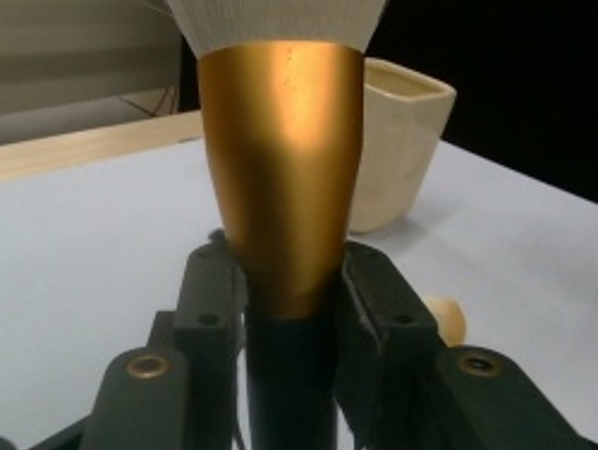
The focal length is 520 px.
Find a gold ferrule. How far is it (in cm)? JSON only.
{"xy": [281, 89], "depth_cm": 7.3}
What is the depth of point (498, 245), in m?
0.413
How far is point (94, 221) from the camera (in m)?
0.352
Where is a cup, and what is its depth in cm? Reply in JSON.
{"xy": [407, 101], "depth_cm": 32.5}
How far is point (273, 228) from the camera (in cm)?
7.7
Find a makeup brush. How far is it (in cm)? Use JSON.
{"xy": [278, 20], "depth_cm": 7.1}
